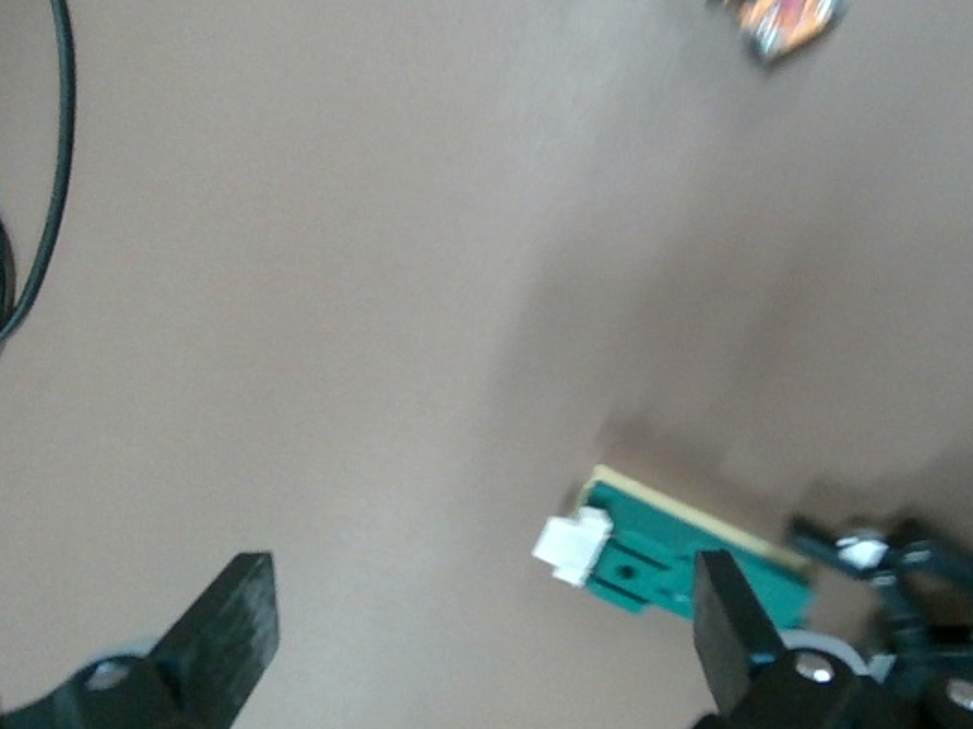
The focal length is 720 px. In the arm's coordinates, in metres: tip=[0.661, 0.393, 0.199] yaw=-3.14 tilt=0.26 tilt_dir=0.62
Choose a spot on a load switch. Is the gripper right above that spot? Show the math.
Load switch: at (666, 557)
Where the gripper would land: (591, 331)
Error right in the picture ≈ 0.042 m
Error up in the picture ≈ -0.094 m
Picture right, in the arm's axes = (cos(yaw), sin(yaw)) = (cos(-3.14), sin(-3.14)) = (-1.000, -0.002)
Picture up, in the arm's axes = (-sin(yaw), cos(yaw)) = (0.002, -1.000)
Move = error right * picture right + error up * picture up = 0.042 * (-1.000, -0.002) + (-0.094) * (0.002, -1.000) = (-0.042, 0.094) m
Goal = tip + move = (0.661, 0.393) + (-0.042, 0.094) = (0.619, 0.487) m
Length of the move = sqrt((-0.042)^2 + 0.094^2) = 0.103 m
Lined up (within 0.02 m)? 0.103 >= 0.02, so no
